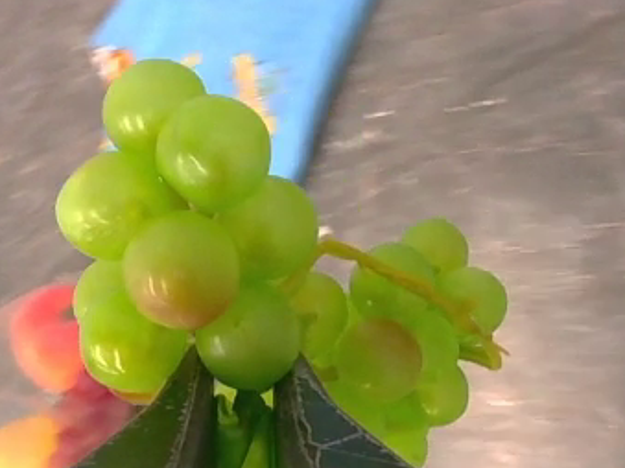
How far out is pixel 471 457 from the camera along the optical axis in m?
0.38

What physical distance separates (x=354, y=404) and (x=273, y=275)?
0.125ft

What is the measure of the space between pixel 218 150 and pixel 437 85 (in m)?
0.28

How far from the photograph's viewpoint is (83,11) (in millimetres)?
546

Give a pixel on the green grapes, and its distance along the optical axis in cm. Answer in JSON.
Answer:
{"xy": [200, 225], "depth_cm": 12.4}

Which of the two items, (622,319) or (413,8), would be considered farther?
(413,8)

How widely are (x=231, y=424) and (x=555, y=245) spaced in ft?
0.88

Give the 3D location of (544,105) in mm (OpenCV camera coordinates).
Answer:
(111, -61, 359)

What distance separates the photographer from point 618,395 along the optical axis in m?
0.34

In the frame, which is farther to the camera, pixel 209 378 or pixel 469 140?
pixel 469 140

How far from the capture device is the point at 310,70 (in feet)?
1.33

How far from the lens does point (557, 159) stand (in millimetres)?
356

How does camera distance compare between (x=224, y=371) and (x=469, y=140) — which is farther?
(x=469, y=140)

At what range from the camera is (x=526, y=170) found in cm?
36.4

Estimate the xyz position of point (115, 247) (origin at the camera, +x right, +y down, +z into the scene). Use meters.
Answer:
(-0.037, 0.003, 0.133)

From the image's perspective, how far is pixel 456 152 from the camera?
0.38 m

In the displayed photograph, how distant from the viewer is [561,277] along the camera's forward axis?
0.36m

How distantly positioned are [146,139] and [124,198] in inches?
0.50
